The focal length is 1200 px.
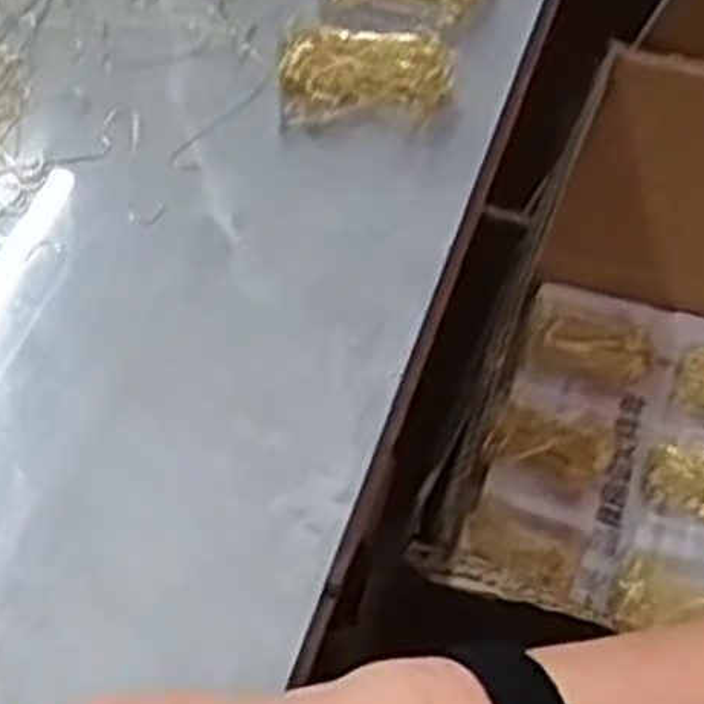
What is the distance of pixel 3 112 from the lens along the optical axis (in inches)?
19.63

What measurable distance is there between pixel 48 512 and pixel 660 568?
0.417m

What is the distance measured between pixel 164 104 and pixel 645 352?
0.388 meters

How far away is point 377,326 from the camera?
1.515ft

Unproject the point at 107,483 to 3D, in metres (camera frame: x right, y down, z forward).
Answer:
(-0.084, 0.045, 0.405)

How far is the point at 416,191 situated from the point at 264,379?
112mm

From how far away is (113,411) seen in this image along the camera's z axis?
0.422m

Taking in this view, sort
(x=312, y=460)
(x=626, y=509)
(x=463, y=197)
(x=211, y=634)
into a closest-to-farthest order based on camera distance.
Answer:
(x=211, y=634) → (x=312, y=460) → (x=463, y=197) → (x=626, y=509)

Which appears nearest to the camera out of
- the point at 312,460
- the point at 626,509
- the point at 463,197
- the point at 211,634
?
the point at 211,634

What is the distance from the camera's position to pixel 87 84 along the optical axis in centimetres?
52.0

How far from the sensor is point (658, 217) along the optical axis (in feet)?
2.475

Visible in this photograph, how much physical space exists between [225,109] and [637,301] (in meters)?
0.387

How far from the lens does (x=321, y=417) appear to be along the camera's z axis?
1.407 ft

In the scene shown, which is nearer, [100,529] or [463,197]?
[100,529]

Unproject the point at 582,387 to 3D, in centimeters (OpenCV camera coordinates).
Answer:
(14.1, 2.2, 77.2)

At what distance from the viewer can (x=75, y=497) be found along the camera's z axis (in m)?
0.401

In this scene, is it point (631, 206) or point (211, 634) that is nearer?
point (211, 634)

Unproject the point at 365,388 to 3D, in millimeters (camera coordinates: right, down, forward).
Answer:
(4, 13, 439)

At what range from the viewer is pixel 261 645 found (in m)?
0.375

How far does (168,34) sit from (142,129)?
61 millimetres

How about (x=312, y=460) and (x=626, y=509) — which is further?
(x=626, y=509)

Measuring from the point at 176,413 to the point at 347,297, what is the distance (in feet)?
0.275

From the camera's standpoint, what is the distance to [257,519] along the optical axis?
405 millimetres
